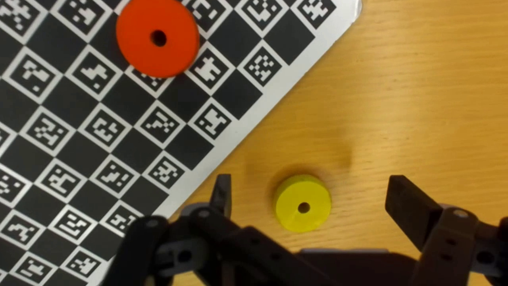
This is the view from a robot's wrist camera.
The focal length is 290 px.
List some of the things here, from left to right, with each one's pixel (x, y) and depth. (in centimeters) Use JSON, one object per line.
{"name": "black white checkered board", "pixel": [92, 144], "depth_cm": 15.6}
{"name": "red disc", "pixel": [160, 38], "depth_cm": 13.8}
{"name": "yellow cylinder", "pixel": [303, 203], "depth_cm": 18.3}

